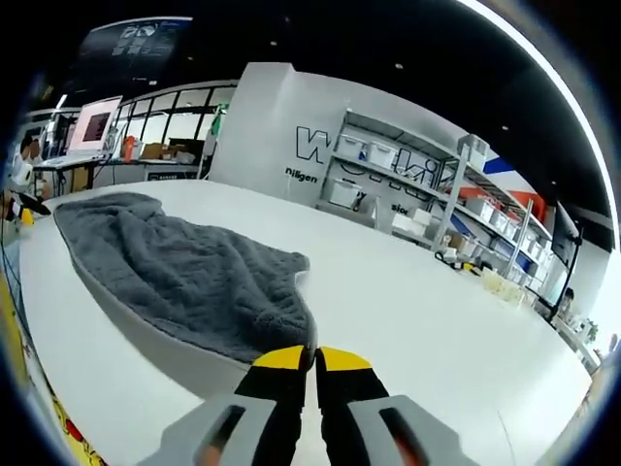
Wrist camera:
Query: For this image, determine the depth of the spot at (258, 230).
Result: 49cm
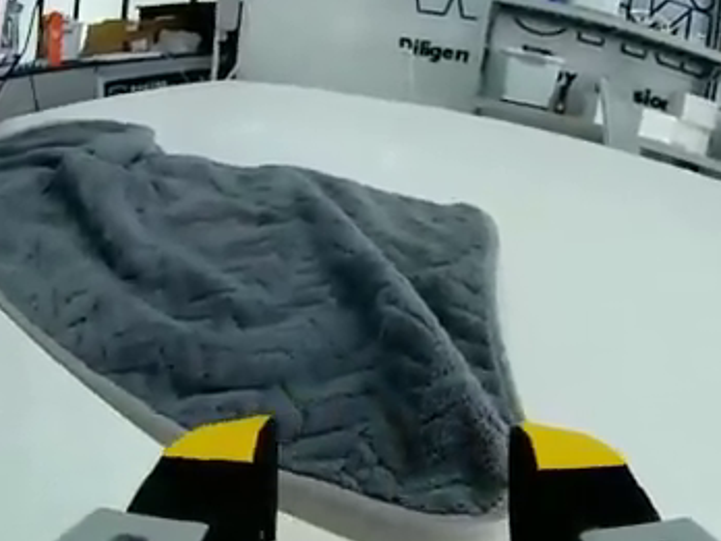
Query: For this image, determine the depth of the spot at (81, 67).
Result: 172cm
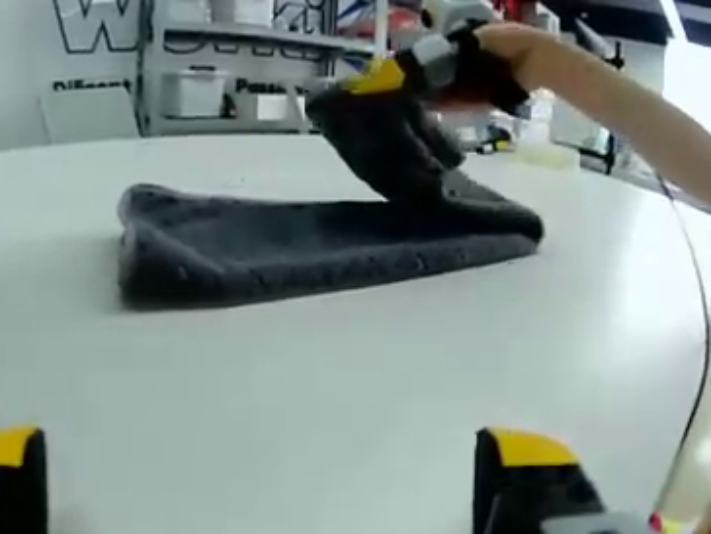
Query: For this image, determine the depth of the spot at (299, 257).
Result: 29cm
